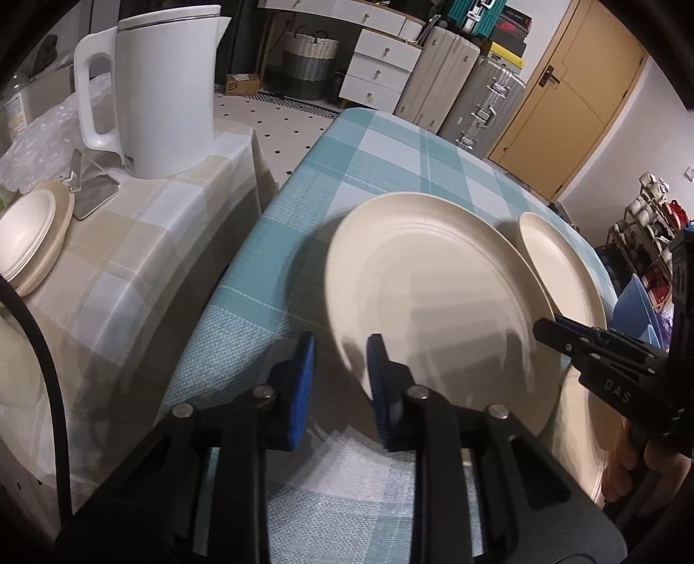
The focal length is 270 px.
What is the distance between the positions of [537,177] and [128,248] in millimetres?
3307

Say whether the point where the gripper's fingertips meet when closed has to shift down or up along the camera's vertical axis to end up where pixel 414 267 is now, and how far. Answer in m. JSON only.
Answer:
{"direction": "up", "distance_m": 0.037}

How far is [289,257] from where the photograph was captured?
190mm

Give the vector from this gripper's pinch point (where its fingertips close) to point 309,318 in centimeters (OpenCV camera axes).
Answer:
(-1.8, -0.4, 3.6)

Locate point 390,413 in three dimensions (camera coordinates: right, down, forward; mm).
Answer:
(16, 43, 71)

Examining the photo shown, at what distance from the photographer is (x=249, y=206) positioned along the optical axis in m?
0.547

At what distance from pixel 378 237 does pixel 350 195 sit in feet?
0.233

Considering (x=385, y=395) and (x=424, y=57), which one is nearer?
(x=385, y=395)

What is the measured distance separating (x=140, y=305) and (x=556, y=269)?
59.7cm

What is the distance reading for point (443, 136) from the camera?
1.715m

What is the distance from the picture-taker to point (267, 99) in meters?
1.608

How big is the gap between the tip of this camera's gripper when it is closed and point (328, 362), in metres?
0.032

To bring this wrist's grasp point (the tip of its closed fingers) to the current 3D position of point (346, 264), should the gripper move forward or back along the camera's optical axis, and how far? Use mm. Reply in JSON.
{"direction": "forward", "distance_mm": 46}

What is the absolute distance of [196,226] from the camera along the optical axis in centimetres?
35.7

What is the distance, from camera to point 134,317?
0.245 metres

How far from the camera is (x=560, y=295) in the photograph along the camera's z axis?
288 millimetres

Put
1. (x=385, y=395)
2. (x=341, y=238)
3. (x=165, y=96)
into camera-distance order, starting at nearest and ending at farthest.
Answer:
1. (x=385, y=395)
2. (x=341, y=238)
3. (x=165, y=96)

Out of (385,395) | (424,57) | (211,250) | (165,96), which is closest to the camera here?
(385,395)

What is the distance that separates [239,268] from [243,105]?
182.7 centimetres

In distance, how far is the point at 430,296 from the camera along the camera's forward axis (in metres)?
0.195

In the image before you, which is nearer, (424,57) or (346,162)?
(346,162)

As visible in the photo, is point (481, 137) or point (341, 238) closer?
point (341, 238)

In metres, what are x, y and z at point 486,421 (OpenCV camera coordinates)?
(0.044, 0.045, 0.060)

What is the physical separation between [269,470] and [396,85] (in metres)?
2.034

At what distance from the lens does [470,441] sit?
6.2cm

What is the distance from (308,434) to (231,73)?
228.5 cm

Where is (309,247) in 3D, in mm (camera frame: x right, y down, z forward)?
(-22, -17, 201)
